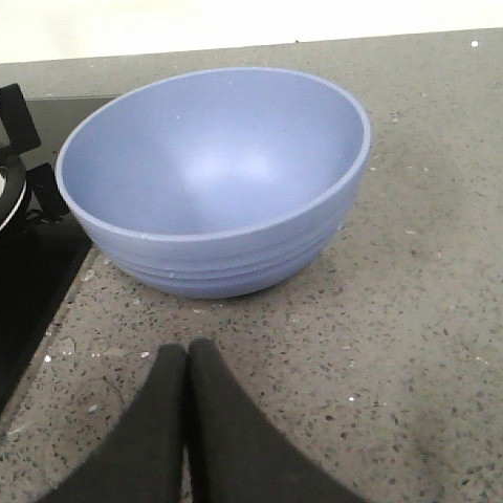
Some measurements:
For the blue bowl, the width is 123 mm.
Looking through the camera, the blue bowl is about 315 mm away.
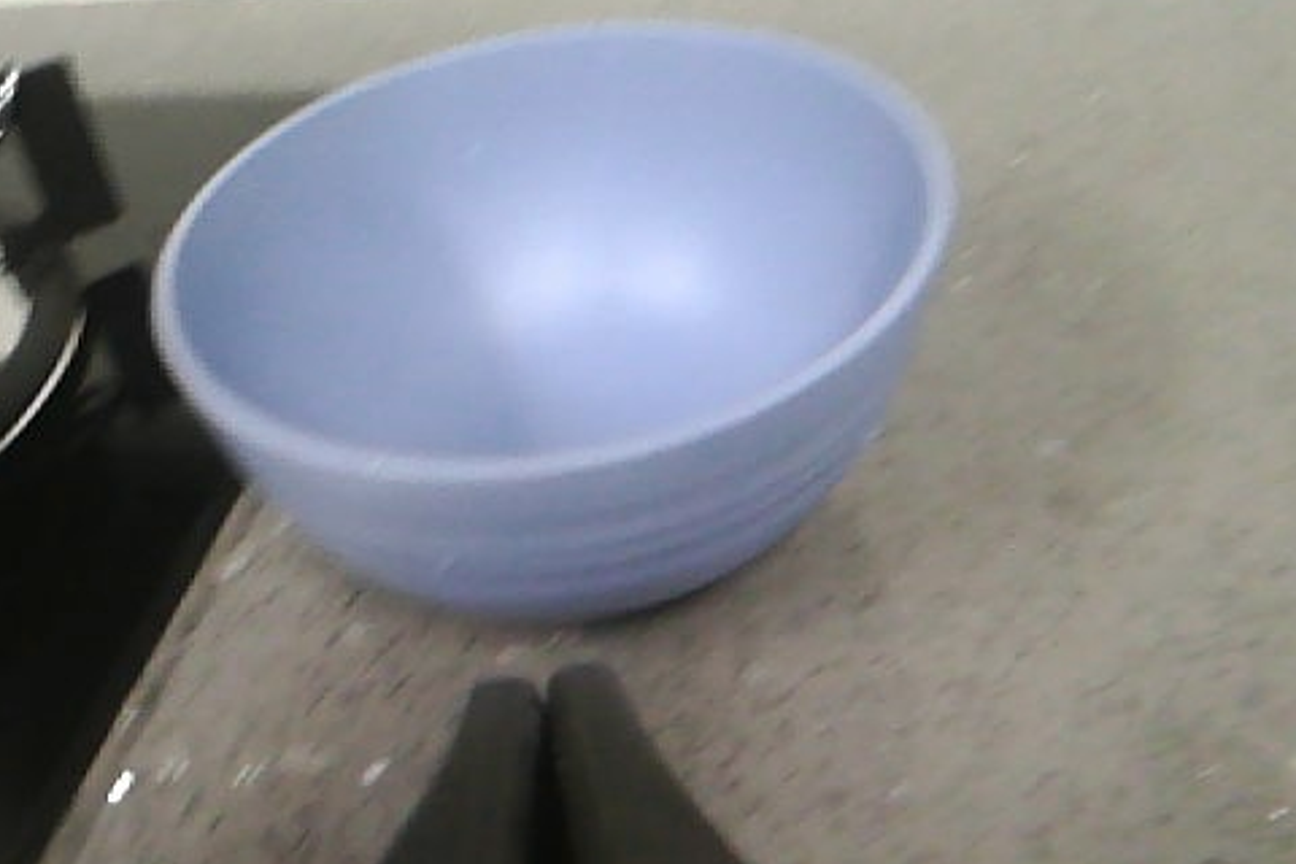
Looking through the camera, the blue bowl is about 318 mm away.
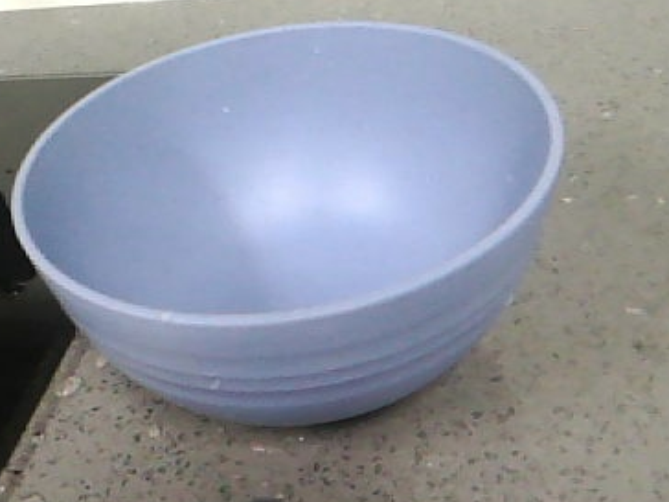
Looking through the camera, the blue bowl is about 315 mm away.
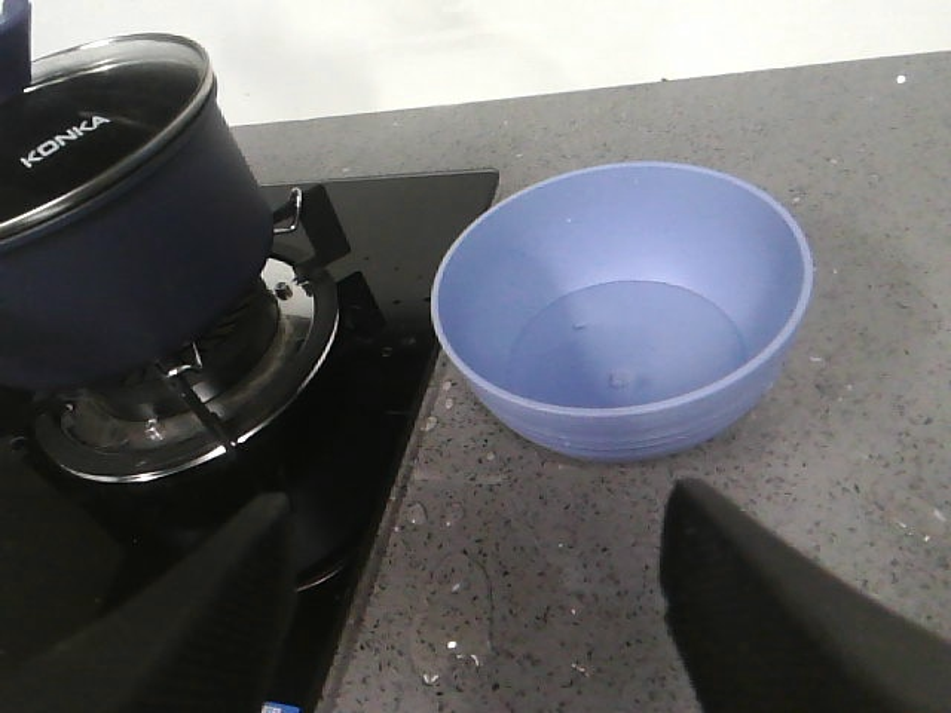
Looking through the camera, the pot at (137,214) is about 284 mm away.
